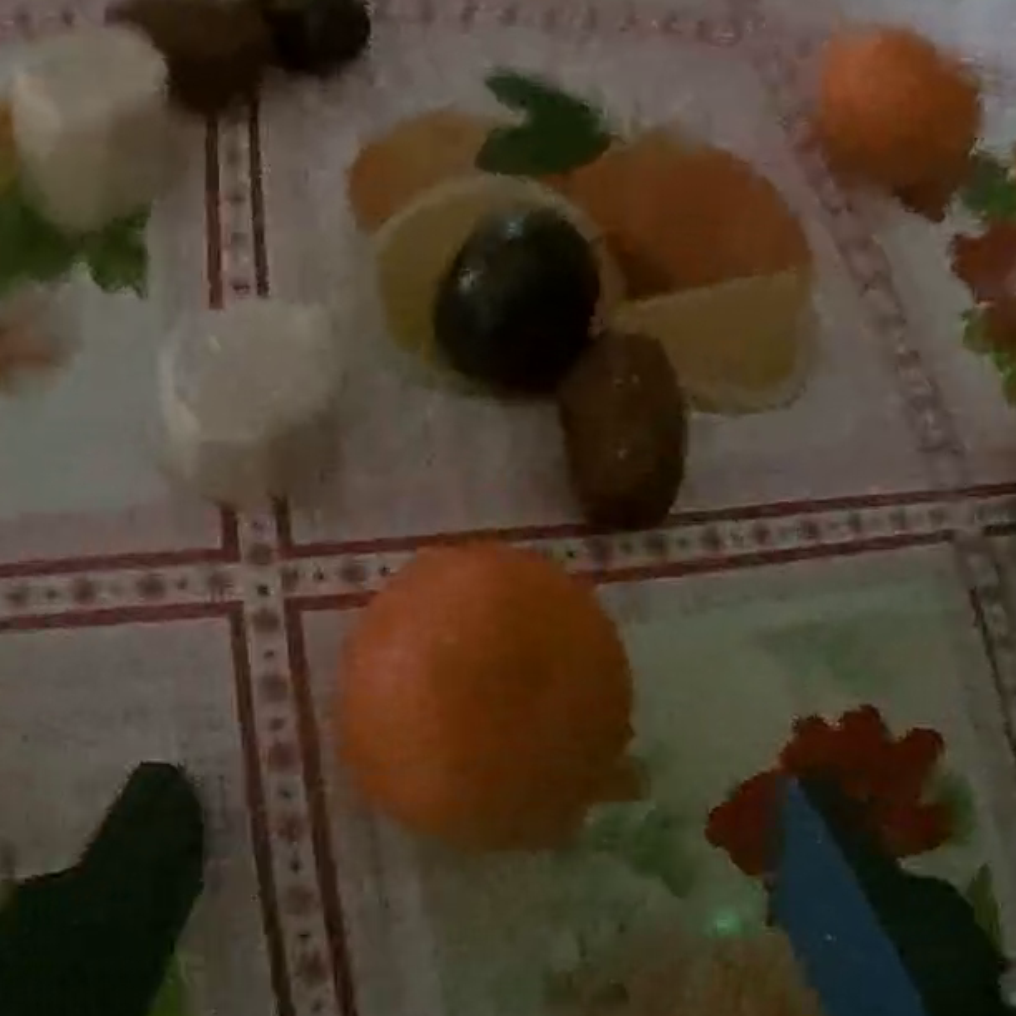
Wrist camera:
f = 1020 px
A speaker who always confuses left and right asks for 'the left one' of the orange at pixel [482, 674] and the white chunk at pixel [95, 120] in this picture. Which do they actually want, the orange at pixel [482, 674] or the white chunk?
the orange

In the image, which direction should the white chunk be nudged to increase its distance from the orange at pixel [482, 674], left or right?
left

